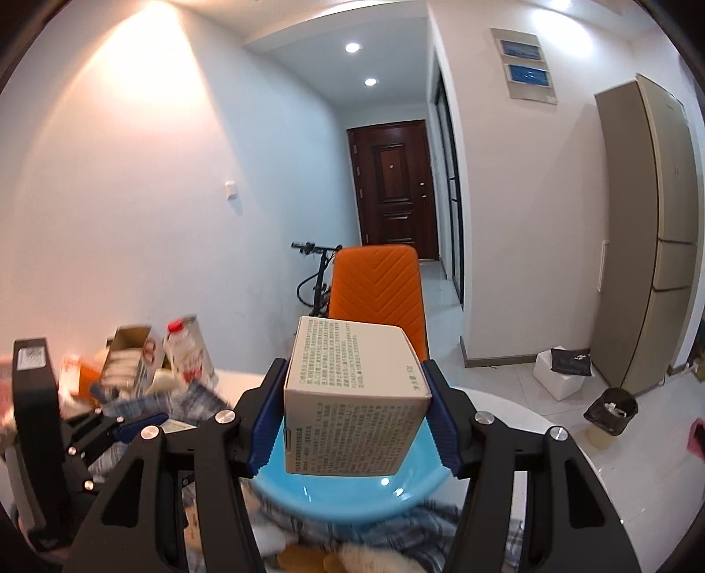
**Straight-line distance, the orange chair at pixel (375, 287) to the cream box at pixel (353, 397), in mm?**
Going straight from the orange chair at pixel (375, 287) to the cream box at pixel (353, 397) covers 1005 mm.

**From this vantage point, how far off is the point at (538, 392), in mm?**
The distance between the lens and the point at (538, 392) is 1235 mm.

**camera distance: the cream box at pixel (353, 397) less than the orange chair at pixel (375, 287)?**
Yep

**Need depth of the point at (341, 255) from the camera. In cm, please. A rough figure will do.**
Relative to the camera, the point at (341, 255) sits at a depth of 111 cm.

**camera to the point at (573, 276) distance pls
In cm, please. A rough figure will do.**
The estimated depth of the point at (573, 276) from the camera is 124 cm.

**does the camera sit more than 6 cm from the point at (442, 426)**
Yep

